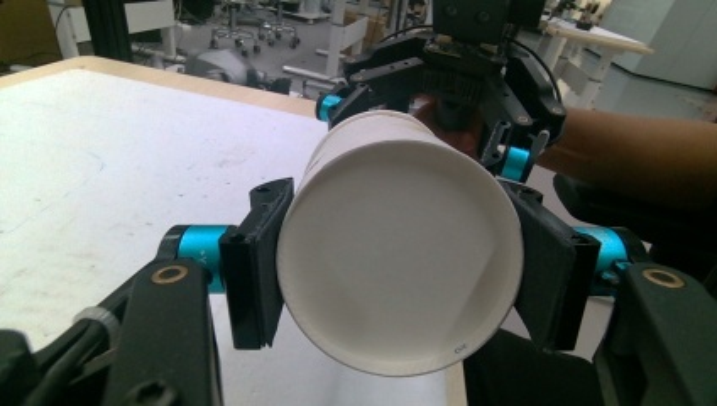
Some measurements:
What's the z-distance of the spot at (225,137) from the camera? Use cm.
41.1 centimetres
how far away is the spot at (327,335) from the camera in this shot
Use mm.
86 millimetres
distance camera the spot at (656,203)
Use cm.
34.7 centimetres
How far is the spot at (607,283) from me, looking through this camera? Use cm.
7.5 centimetres
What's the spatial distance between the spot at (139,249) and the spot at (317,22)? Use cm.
497.5 centimetres
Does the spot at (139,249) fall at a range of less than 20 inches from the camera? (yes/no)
Yes
